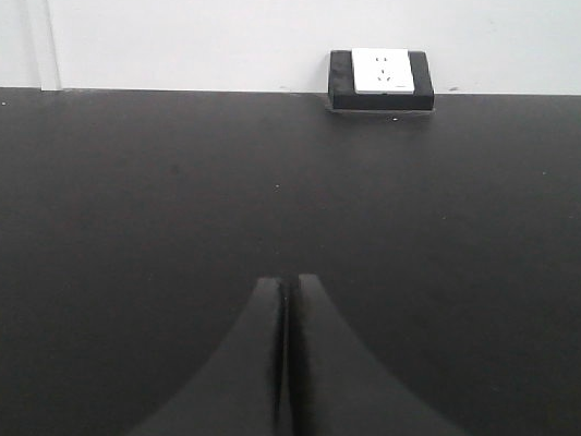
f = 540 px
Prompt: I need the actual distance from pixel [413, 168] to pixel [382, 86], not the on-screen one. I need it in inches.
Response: 8.5

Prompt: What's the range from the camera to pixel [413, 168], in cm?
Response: 59.8

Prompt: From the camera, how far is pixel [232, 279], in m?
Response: 0.405

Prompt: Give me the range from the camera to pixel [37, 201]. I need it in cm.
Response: 50.6

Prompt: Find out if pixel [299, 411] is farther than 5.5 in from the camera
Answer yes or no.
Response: No

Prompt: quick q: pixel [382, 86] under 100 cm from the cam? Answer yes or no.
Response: Yes

